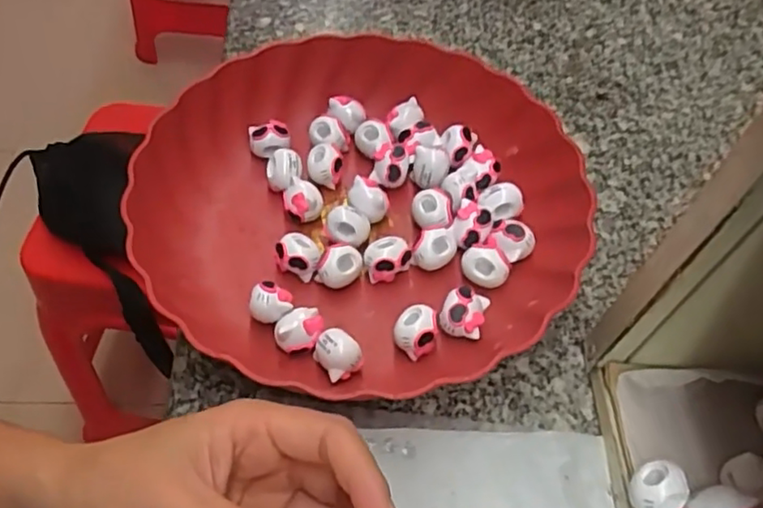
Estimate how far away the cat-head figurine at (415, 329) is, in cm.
32.7
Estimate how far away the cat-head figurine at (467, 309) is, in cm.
33.0
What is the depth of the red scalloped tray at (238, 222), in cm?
36.0
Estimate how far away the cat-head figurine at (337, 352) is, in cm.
32.1
